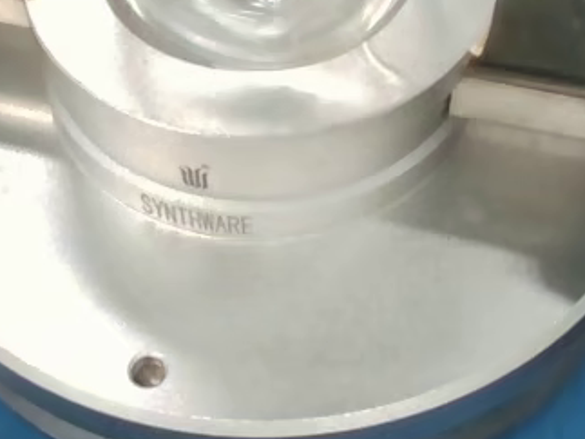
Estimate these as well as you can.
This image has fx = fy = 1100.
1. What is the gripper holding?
No gripper can be clearly made out, so I can't tell whether it's holding anything.
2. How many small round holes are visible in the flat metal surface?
One.
3. How far do you reckon the round silver plate at pixel (x=234, y=369) is from the spot at pixel (x=73, y=84) in m?
Straight-line distance, the round silver plate at pixel (x=234, y=369) to the spot at pixel (x=73, y=84): 0.051 m.
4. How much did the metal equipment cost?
Can't tell from the photo.
